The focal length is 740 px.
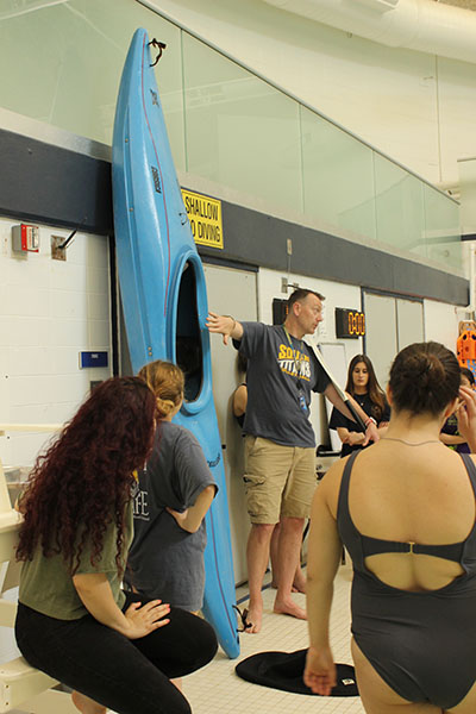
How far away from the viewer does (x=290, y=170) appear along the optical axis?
521 centimetres

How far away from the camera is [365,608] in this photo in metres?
1.56

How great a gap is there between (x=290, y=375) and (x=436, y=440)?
8.02ft

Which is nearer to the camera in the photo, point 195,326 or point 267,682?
point 267,682

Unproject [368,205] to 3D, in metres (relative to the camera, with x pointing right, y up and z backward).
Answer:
(1.14, 1.33, -6.50)

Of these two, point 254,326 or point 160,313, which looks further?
point 254,326

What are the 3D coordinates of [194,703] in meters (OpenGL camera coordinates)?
(-0.17, -1.36, -2.92)

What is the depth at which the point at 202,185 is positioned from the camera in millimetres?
4125

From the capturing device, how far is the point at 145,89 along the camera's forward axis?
11.5 feet

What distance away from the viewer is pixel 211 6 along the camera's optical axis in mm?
8406

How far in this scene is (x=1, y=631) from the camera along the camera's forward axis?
2.78 metres

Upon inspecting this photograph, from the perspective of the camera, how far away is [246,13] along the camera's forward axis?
883 cm

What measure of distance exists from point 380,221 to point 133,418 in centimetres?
535

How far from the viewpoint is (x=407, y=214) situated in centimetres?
749

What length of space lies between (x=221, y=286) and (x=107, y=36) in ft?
4.69

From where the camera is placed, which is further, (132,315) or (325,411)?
(325,411)

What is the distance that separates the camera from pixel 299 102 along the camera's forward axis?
5363 millimetres

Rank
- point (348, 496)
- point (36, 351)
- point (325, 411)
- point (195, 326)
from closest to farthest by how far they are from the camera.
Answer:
point (348, 496)
point (36, 351)
point (195, 326)
point (325, 411)

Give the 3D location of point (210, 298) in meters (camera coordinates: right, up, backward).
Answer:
(-0.16, 0.33, -4.13)

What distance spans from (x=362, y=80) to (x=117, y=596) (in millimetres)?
9950

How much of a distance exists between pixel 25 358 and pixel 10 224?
1.77 feet

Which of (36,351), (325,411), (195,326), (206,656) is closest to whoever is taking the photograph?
(206,656)

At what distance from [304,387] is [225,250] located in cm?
89
